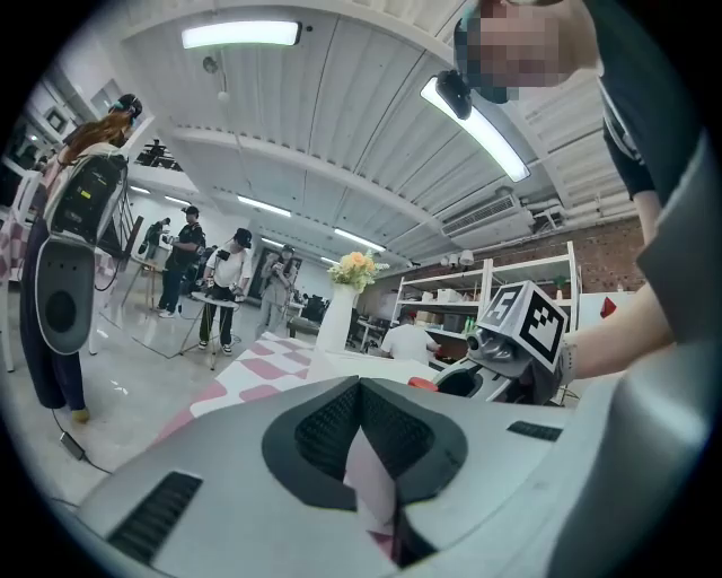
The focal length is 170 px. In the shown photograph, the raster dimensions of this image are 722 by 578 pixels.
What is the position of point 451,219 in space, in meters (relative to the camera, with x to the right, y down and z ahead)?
(1.623, -1.221, 2.745)

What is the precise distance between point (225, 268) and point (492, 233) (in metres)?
3.769

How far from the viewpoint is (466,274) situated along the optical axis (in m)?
2.226

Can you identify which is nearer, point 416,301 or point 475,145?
point 475,145

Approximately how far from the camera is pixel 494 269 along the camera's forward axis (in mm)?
1871

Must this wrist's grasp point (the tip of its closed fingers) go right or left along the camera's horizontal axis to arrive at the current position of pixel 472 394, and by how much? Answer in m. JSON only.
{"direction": "right", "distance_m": 0.099}

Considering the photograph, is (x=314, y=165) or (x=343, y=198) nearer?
(x=314, y=165)

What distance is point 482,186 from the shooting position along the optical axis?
1.864 m

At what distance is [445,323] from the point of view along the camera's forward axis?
7.704 ft

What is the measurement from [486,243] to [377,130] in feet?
8.014

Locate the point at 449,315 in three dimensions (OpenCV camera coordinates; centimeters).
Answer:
(127.9, 41.5, 230.3)

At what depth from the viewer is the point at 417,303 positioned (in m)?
3.093

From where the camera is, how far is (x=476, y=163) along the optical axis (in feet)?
5.137

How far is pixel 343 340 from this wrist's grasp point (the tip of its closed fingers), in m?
0.437

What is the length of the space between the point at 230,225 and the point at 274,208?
2.662 metres

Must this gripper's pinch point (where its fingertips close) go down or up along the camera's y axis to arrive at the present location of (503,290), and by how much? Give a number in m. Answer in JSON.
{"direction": "up", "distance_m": 0.049}

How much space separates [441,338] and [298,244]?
4.732 metres

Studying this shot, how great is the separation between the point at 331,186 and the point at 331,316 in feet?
10.074

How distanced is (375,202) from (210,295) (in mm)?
2953

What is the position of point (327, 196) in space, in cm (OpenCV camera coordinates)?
(-68.7, -182.3, 316.8)

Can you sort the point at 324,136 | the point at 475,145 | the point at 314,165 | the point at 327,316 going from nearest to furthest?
the point at 327,316 → the point at 475,145 → the point at 324,136 → the point at 314,165

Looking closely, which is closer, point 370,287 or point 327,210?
point 327,210

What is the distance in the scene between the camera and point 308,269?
5.250 m

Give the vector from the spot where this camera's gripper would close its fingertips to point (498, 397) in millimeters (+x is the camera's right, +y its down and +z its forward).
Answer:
(114, 46, 2)

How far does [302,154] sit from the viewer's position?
6.980ft

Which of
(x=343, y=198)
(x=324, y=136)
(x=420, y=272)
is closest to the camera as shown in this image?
(x=324, y=136)

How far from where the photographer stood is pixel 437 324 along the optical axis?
8.764 feet
